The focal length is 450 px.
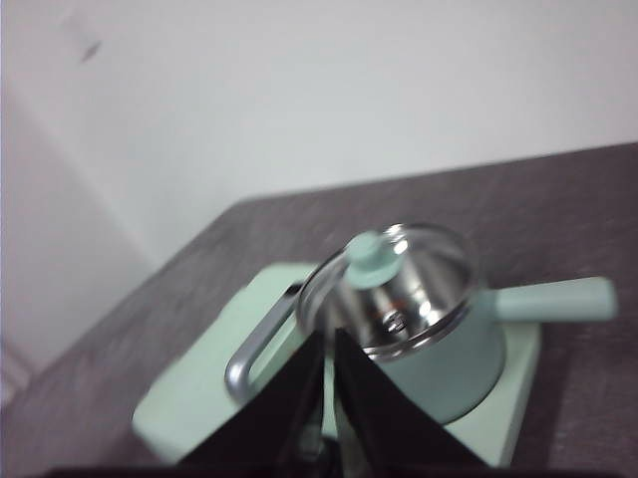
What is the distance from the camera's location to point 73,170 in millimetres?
1280

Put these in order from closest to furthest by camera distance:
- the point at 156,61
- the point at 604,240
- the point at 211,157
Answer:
the point at 604,240, the point at 156,61, the point at 211,157

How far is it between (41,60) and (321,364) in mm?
1400

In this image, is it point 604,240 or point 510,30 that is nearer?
point 604,240

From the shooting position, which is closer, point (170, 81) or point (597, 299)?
point (597, 299)

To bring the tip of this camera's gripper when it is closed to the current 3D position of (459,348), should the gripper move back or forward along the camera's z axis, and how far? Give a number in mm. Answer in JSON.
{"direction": "forward", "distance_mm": 199}

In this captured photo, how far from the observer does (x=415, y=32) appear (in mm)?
717

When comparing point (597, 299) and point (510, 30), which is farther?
point (510, 30)

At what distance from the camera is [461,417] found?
0.346 meters

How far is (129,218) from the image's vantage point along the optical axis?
60.10 inches

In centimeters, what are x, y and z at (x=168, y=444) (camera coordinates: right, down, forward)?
(-14.4, 18.9, 41.2)

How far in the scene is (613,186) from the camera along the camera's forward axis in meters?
0.586

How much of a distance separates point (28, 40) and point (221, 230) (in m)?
0.709

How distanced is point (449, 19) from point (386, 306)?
1.617 ft

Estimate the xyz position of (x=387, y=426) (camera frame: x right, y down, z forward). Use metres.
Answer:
(0.010, 0.032, 0.075)

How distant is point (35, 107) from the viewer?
1338mm

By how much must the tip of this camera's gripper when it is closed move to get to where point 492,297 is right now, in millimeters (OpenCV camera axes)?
(126, 16, 221)

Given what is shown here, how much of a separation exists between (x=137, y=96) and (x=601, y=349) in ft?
3.640

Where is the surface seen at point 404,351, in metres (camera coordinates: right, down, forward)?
(0.053, 0.078, 0.309)

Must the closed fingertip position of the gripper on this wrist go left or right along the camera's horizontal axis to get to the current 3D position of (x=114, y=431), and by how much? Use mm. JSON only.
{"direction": "left", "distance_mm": 285}

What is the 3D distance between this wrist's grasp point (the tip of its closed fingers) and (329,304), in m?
0.304

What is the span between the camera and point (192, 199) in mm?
1262

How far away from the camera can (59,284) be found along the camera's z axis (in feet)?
4.226

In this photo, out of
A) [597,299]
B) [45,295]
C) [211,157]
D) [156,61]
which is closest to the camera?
[597,299]

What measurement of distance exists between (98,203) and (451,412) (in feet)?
4.169

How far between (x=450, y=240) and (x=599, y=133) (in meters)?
0.452

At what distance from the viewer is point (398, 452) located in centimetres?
6.9
